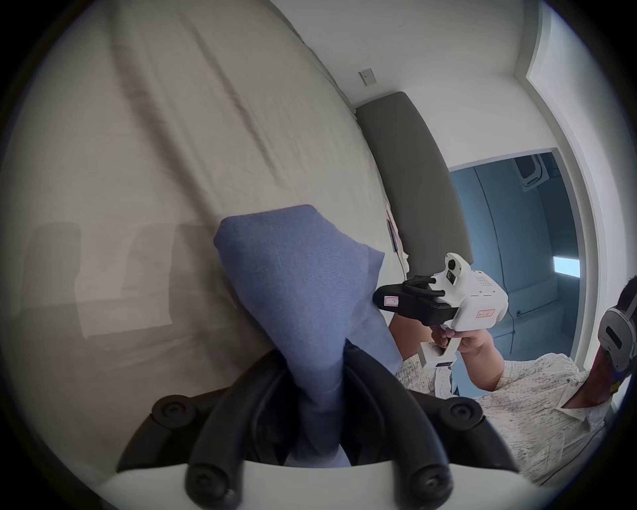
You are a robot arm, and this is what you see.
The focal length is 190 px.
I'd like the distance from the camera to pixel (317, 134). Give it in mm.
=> About 302 millimeters
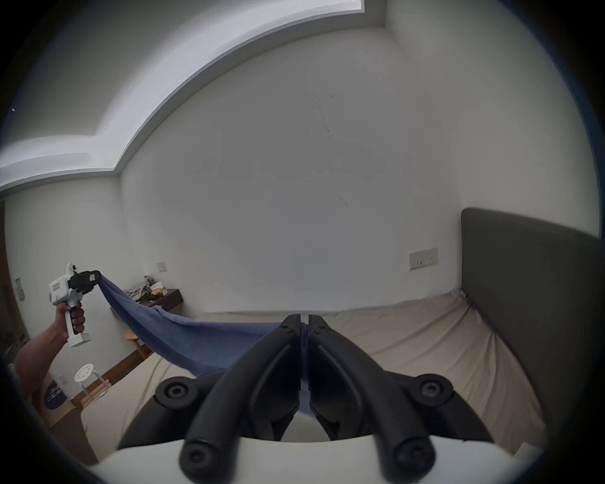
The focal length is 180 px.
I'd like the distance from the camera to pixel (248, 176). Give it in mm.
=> About 998 millimeters
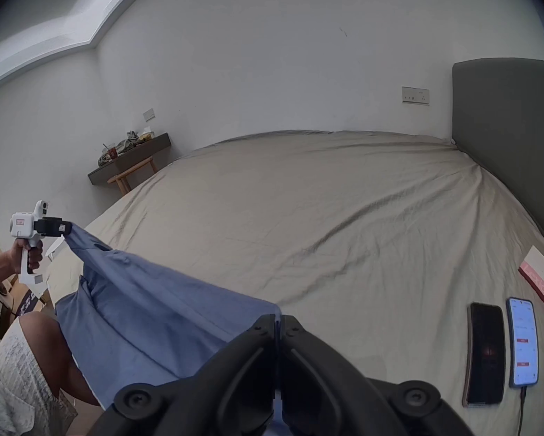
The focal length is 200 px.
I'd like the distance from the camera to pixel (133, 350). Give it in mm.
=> About 224 millimeters
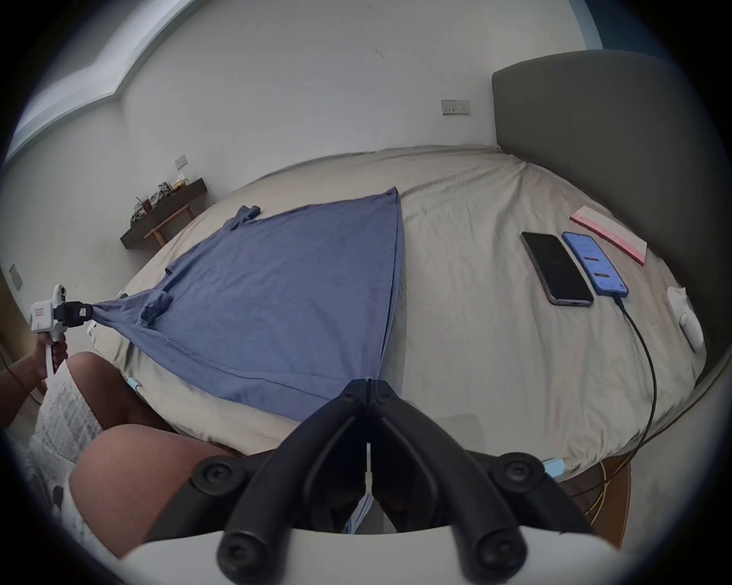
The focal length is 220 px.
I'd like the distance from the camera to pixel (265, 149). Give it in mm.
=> About 1214 millimeters
